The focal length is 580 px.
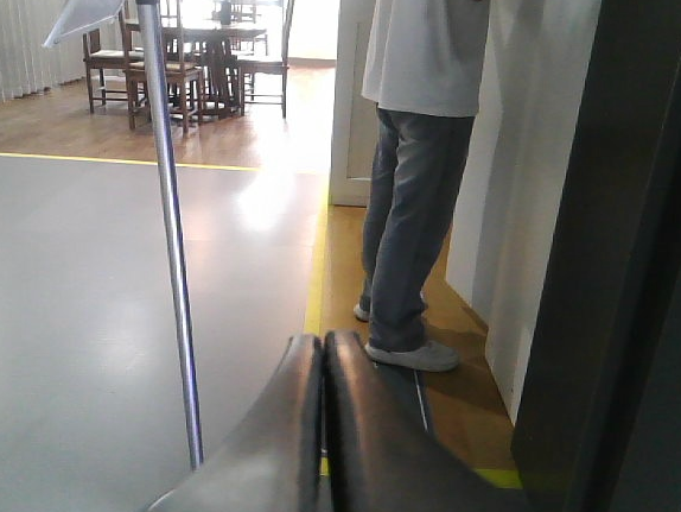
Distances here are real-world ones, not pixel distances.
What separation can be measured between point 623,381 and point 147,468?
1253mm

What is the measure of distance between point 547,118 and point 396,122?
0.366 meters

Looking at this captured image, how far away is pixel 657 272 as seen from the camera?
32.4 cm

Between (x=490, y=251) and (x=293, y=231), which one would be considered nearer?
(x=490, y=251)

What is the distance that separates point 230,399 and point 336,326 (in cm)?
47.5

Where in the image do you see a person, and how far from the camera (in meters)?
(425,146), 1.471 meters

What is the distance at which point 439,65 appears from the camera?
136.7 centimetres

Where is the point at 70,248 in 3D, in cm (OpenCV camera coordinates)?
(-112.2, -3.0, 241.5)

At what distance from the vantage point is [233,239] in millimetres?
2587

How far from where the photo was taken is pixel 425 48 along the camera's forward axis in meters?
1.360

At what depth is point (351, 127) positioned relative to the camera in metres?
2.748

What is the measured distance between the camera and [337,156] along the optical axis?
9.312ft

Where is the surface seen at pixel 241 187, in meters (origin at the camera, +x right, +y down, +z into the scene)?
(-0.555, -0.386, 3.249)

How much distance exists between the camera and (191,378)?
3.222ft

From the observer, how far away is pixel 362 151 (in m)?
2.799

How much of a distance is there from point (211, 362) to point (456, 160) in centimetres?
91.4

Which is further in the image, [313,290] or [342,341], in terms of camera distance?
[313,290]

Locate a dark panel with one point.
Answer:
(619, 264)

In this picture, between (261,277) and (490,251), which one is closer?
(490,251)
